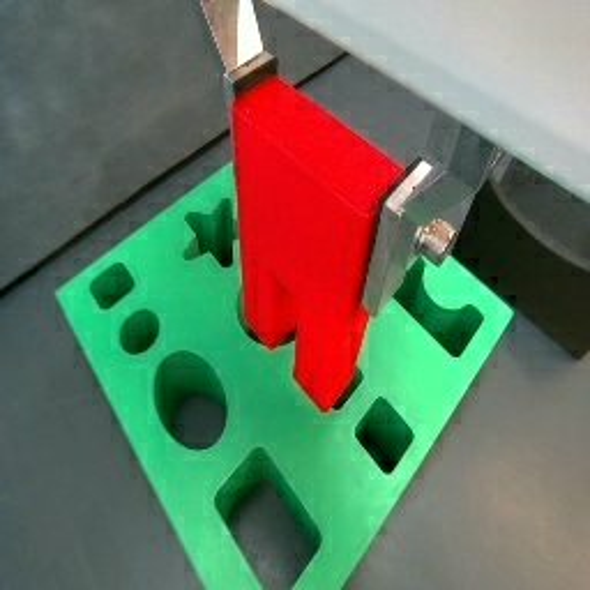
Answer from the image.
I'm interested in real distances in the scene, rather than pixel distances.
| pixel (501,305) distance from pixel (266,167) | 8.0 in |
| pixel (411,510) camera range | 9.3 in |
| camera depth of pixel (266,167) | 5.2 in |
